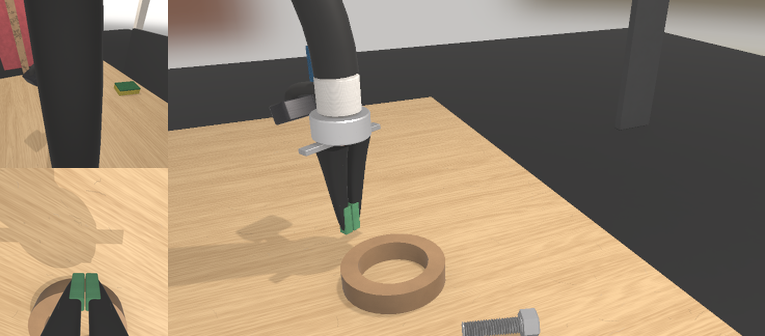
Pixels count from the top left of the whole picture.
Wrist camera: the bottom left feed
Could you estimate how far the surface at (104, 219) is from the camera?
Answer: 14.8 centimetres
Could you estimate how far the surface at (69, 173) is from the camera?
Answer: 13.4 centimetres
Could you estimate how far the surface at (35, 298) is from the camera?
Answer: 18.8 centimetres
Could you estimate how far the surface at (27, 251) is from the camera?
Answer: 16.4 centimetres
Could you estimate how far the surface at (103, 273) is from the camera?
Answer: 17.1 centimetres
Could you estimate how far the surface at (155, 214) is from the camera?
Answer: 14.5 centimetres
